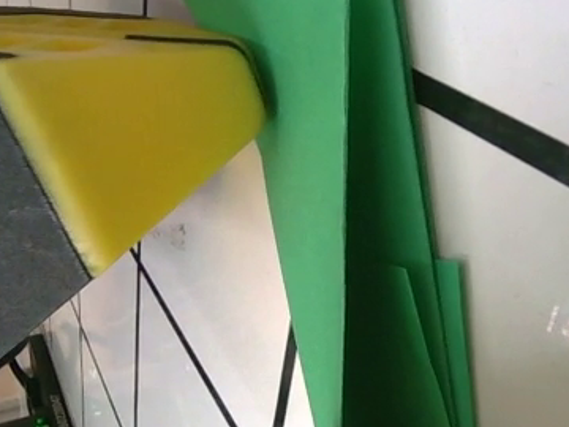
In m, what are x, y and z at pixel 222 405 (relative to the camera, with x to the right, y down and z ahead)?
(-0.016, 0.051, 0.164)

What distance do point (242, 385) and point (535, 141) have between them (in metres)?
0.103

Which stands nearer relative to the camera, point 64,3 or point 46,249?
point 46,249

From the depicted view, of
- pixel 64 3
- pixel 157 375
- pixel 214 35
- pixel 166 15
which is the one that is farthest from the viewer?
pixel 64 3

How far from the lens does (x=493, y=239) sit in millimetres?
74

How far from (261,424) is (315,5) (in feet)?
0.313

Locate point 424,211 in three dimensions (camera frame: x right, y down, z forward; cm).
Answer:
(1.8, 0.0, 8.1)

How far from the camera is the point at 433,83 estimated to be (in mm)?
80

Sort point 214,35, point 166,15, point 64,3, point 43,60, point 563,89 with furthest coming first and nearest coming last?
point 64,3, point 166,15, point 214,35, point 43,60, point 563,89

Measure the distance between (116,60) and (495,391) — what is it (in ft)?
0.235

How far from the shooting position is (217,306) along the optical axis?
0.158m

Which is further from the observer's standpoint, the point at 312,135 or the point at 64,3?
the point at 64,3

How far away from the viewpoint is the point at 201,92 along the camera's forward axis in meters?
0.103

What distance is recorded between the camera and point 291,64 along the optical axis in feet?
0.320

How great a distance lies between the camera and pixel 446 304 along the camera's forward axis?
0.080m

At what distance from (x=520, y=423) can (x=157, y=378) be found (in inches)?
6.45

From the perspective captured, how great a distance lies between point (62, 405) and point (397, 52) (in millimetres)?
424

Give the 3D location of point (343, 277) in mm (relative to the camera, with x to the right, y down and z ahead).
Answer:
(9, 9, 91)

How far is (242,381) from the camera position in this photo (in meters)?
0.149

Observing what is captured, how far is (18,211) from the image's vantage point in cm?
9.8

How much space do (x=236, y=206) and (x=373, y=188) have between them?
0.058 m

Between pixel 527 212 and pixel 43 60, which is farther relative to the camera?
pixel 43 60

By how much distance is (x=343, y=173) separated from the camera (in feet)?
0.285
